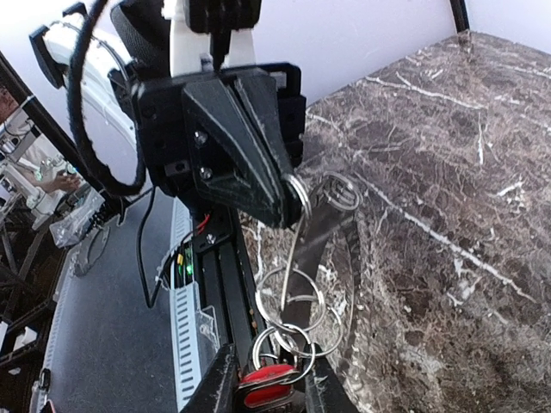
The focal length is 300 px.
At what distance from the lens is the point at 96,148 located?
59.6 centimetres

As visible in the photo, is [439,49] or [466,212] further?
[439,49]

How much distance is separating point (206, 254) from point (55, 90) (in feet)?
1.594

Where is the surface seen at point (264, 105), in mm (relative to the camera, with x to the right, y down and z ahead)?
(-1, -45, 125)

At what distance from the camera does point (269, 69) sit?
16.4 centimetres

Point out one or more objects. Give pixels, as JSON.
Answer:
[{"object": "keyring", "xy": [282, 339]}]

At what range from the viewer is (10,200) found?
2605 mm

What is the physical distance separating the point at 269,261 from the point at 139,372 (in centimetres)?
23.1

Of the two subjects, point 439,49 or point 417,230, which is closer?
point 417,230

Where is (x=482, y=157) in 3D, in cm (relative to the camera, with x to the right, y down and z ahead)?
(27.3, -6.4, 30.3)

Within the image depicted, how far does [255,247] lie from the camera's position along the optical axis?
388mm

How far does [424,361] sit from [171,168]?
0.806ft

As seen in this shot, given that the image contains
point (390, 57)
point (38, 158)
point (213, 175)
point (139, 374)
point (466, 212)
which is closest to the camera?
point (213, 175)

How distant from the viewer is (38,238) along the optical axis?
2.872 meters

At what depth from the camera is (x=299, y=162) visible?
19.4 centimetres

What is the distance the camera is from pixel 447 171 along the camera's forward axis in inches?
12.54

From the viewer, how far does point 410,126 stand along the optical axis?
407 mm

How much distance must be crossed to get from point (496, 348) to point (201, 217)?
1.439 feet
